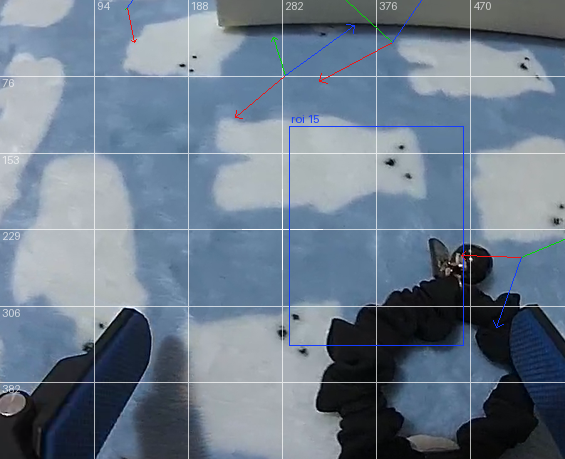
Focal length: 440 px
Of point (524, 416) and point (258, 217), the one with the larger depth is point (258, 217).
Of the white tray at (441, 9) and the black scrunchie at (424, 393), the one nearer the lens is the black scrunchie.
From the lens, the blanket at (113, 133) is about 16.7cm away.
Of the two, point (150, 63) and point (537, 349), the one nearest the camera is point (537, 349).
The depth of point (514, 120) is 16.5cm.
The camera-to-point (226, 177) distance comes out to 15.5cm.
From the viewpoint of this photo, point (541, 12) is 17.5cm away.
